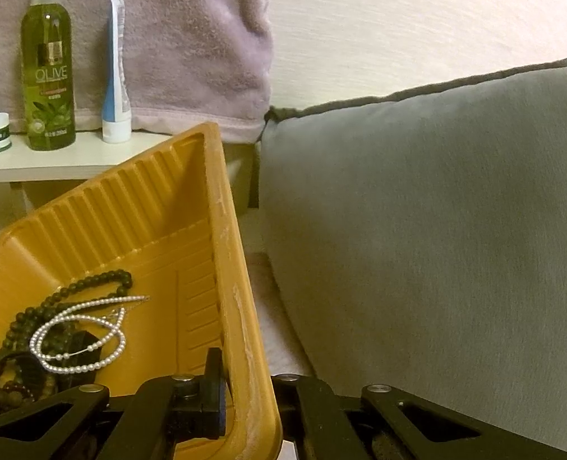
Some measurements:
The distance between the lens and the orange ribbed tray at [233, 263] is 0.140 m.
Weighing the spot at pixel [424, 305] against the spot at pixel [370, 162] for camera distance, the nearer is the spot at pixel [424, 305].
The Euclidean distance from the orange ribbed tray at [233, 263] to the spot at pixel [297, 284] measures 0.170 m.
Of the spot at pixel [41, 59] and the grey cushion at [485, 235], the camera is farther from the spot at pixel [41, 59].
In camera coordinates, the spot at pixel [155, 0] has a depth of 0.324 m.
